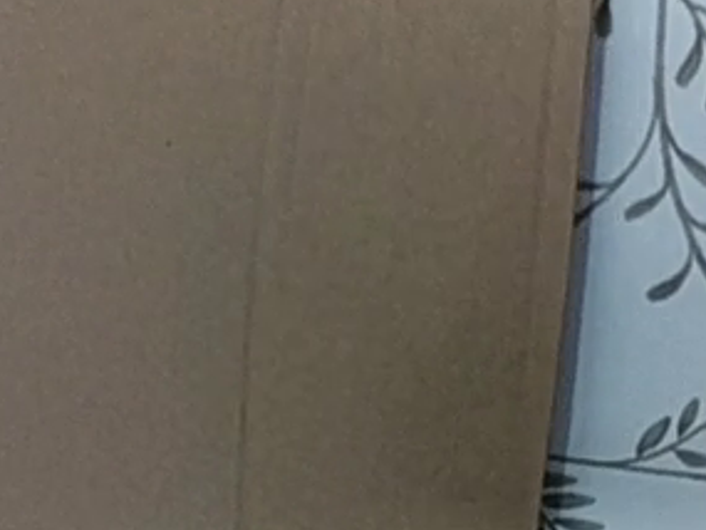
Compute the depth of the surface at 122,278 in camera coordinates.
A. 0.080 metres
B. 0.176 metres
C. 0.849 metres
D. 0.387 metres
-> B
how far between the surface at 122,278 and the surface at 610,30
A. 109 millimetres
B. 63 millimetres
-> A
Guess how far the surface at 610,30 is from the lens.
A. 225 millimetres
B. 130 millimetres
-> B
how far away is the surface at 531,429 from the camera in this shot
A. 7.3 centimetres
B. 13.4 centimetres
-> B
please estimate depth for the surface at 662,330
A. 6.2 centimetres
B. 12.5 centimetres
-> B
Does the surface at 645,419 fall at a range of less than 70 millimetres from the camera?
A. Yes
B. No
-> B
